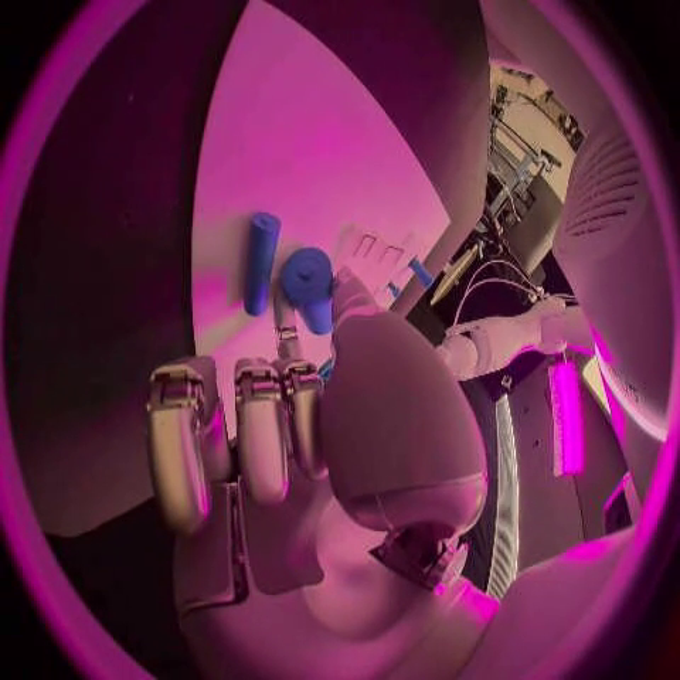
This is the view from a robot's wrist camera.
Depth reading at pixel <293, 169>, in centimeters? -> 7.8 centimetres.
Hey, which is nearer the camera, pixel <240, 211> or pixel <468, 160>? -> Pixel <240, 211>.
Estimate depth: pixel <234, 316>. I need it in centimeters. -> 11.8 centimetres.
